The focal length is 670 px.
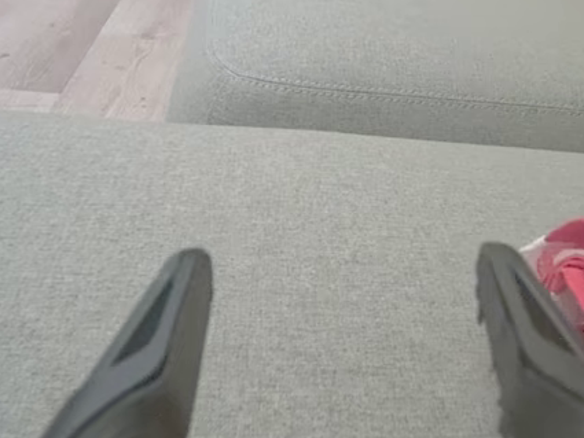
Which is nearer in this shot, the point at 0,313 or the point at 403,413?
the point at 403,413

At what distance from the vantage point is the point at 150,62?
4.586 ft

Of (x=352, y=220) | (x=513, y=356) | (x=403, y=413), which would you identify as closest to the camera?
(x=513, y=356)

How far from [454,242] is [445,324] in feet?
0.193

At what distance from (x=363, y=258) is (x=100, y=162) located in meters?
0.152

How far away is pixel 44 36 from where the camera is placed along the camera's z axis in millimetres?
1445

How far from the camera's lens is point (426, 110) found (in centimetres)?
56.7

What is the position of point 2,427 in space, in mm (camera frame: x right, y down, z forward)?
(-88, 64, 210)

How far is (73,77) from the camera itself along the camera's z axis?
4.266 ft

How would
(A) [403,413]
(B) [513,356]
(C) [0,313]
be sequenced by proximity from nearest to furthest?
1. (B) [513,356]
2. (A) [403,413]
3. (C) [0,313]

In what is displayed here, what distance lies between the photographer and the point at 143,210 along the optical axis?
313mm

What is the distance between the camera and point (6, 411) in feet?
0.707

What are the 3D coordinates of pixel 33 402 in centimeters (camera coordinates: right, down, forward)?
(-8.1, 5.8, 21.8)

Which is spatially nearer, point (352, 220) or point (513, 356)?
point (513, 356)

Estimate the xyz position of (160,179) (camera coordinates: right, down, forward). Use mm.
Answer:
(-65, -20, 341)

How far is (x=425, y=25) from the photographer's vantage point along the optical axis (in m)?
0.631

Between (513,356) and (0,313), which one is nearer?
(513,356)

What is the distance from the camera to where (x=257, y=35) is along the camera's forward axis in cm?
60.9

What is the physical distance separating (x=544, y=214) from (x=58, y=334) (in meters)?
0.233

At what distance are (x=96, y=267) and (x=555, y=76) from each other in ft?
1.560

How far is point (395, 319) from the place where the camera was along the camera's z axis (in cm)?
25.9

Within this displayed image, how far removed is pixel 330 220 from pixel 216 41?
348 mm

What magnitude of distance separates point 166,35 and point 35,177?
4.206 feet
